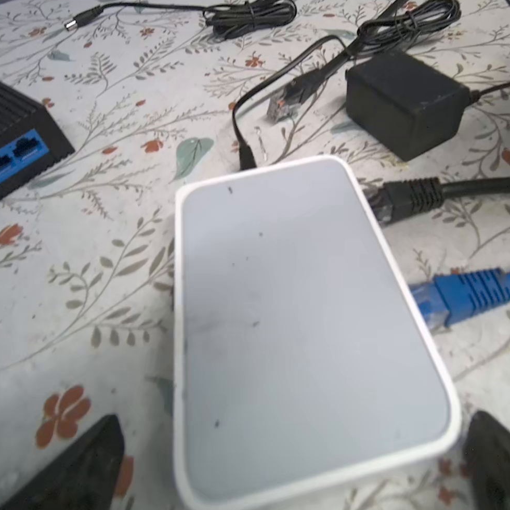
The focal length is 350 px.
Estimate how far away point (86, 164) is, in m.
0.191
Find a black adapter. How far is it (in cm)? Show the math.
Position in the image: (406, 102)
Endpoints: (346, 74), (454, 134)
Span in pixels = √((454 - 346)² + (134 - 74)²) = 124 px
Actual span ≈ 6.1 cm
Distance from the camera = focal length × actual span / span in pixels = 350 × 6.1 / 124 = 17.2 cm
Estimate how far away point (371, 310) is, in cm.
10.2
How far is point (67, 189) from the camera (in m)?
0.179
